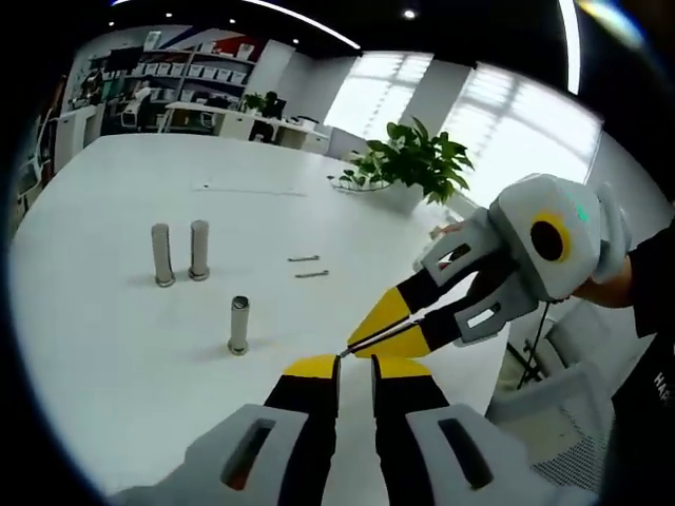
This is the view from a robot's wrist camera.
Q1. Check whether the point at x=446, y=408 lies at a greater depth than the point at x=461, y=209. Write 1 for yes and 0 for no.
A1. 0

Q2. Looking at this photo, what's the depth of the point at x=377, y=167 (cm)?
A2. about 74.7 cm

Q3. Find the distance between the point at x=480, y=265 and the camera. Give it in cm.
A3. about 13.1 cm

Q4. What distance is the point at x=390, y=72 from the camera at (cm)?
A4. about 287.7 cm

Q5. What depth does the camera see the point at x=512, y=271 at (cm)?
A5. about 12.3 cm

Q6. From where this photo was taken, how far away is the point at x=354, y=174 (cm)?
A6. about 71.9 cm

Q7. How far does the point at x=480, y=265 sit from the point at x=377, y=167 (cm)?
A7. about 69.6 cm

